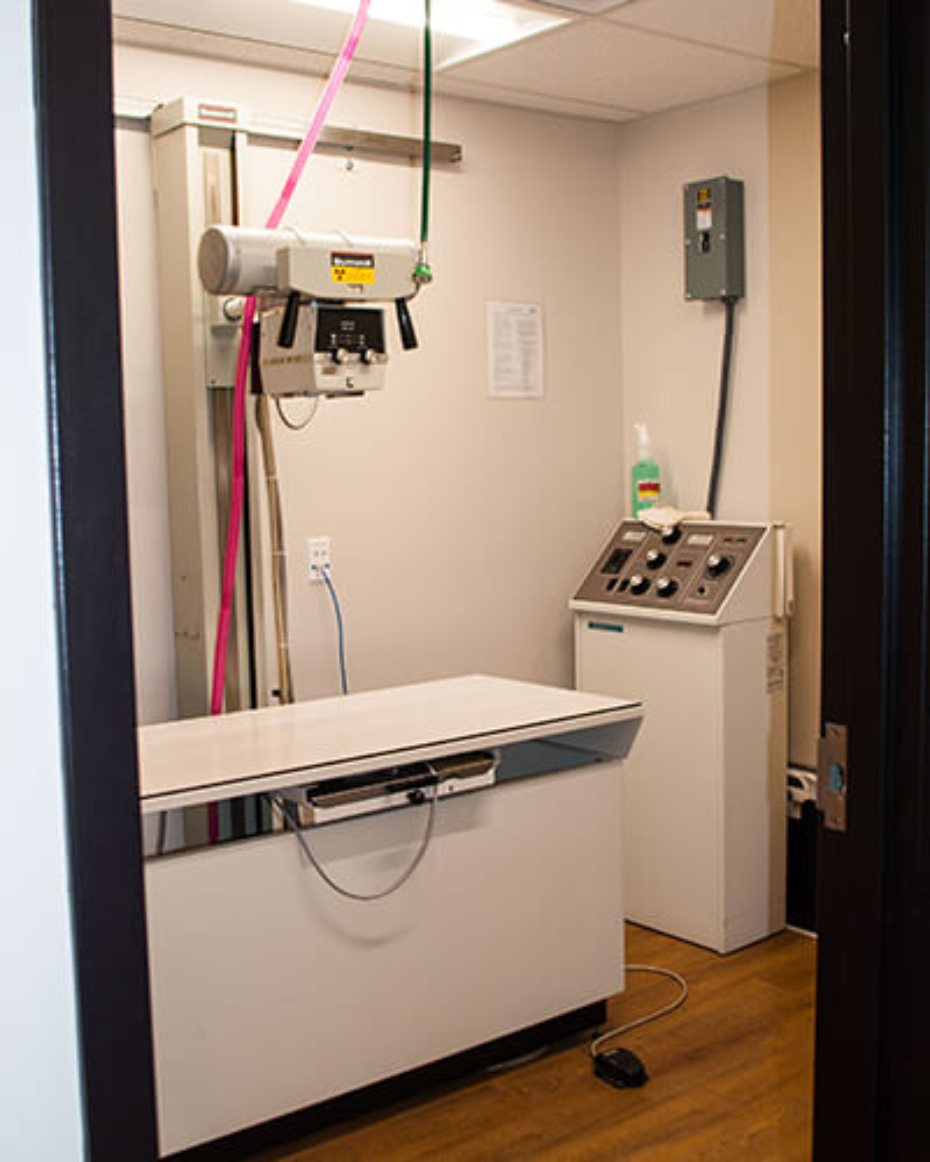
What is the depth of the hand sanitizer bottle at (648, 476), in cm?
412.5
